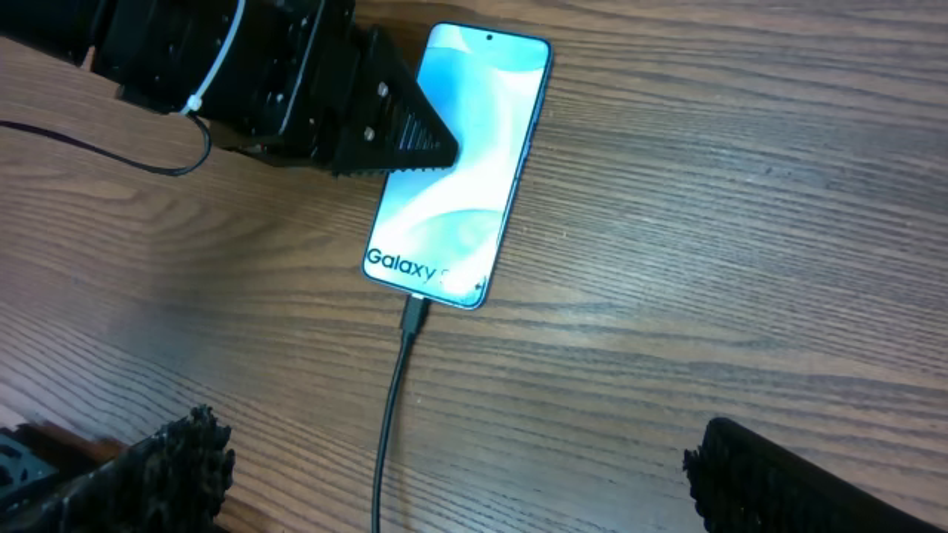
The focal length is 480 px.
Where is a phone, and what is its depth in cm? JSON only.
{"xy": [436, 236], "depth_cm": 27.7}
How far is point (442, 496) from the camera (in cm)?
27.0
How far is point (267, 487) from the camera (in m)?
0.31
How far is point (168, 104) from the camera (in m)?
0.19
